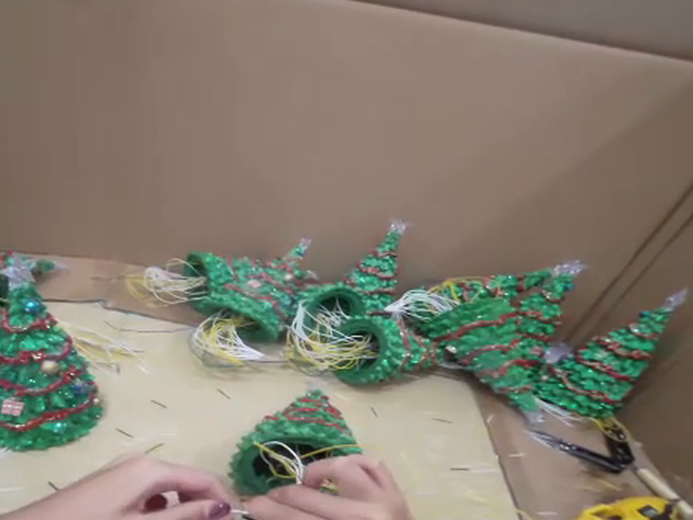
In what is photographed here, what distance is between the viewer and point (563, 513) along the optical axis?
0.397m

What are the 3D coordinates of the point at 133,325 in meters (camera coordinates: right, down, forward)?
(-0.250, 0.096, 0.531)

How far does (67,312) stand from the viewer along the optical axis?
537mm

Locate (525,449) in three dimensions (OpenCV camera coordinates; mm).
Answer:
(186, 256, 482)

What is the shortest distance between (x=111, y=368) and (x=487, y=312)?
42.6cm

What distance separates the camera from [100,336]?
1.616 feet

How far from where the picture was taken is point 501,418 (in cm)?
53.8

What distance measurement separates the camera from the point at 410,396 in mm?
538

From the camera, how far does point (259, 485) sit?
310mm

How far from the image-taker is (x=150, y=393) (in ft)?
1.381

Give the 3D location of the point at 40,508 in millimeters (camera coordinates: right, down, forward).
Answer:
(-149, 158, 183)

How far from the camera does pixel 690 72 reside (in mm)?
673

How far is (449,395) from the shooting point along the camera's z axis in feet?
1.847
